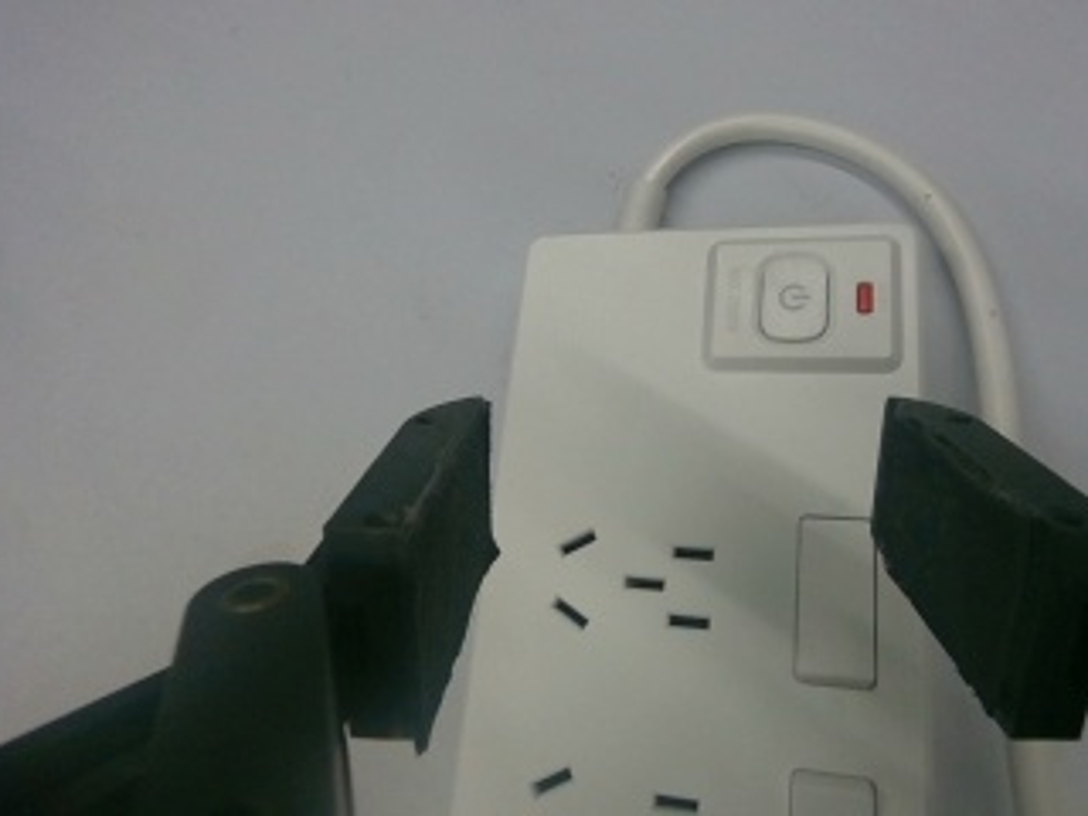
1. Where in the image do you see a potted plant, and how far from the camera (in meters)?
This image doesn't seem to have a potted plant in it.
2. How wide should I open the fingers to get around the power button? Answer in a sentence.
The breadth of the power button is about 0.013 m.
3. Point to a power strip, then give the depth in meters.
664,460, 0.147 m
